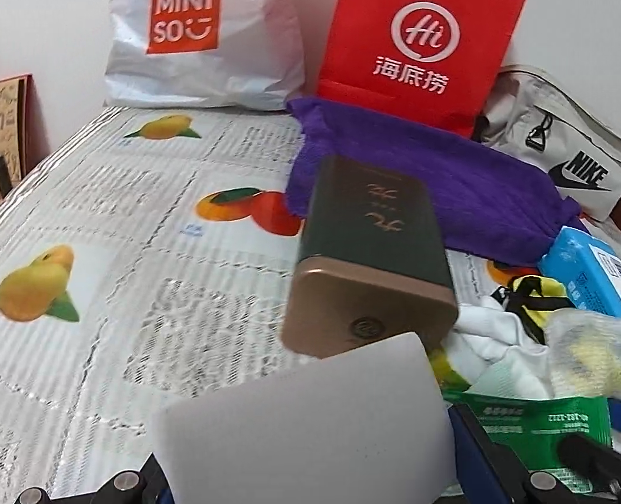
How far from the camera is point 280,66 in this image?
395 mm

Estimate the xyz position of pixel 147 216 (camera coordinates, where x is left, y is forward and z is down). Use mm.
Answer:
(120, 250, -30)

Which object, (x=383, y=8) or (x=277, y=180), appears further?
(x=383, y=8)

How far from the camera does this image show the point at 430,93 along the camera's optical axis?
434mm

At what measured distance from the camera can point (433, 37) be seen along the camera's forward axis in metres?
0.383

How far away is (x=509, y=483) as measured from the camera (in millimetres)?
62

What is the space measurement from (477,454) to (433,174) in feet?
1.194

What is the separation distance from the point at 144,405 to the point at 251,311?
8.2 centimetres

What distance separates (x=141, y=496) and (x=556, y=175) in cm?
60.3

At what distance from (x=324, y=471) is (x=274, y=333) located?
12.3 cm

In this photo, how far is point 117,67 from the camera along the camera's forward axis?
0.365 meters

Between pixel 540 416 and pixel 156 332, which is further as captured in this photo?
pixel 156 332

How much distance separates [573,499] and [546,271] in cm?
29.7

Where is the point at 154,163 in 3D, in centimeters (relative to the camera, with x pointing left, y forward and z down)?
(14.3, 30.7, -8.7)

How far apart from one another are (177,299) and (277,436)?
0.142 metres

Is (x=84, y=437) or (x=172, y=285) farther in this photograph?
(x=172, y=285)

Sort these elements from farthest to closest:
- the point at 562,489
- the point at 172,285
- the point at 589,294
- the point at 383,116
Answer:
1. the point at 383,116
2. the point at 589,294
3. the point at 172,285
4. the point at 562,489

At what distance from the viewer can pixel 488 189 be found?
0.411 meters

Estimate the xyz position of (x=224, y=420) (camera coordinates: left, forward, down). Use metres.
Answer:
(0.020, 0.073, 0.037)

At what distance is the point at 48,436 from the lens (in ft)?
0.400

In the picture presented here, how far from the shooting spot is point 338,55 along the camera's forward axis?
0.420 m

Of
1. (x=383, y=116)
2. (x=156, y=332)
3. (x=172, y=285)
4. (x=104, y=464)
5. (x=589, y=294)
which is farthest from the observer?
(x=383, y=116)

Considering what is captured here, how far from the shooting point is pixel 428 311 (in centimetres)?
16.1
